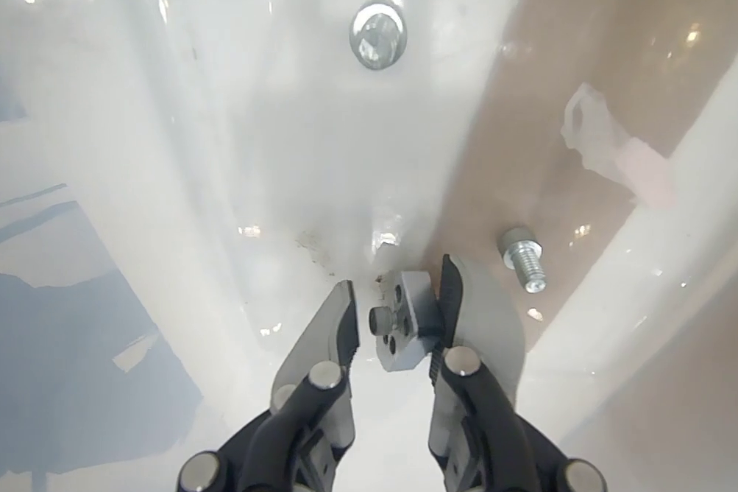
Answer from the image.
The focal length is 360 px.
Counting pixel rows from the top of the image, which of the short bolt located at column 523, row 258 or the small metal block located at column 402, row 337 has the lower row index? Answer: the short bolt
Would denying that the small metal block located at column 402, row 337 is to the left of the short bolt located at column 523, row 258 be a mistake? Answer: yes
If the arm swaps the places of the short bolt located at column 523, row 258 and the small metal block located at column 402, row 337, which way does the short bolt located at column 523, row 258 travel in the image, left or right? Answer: left
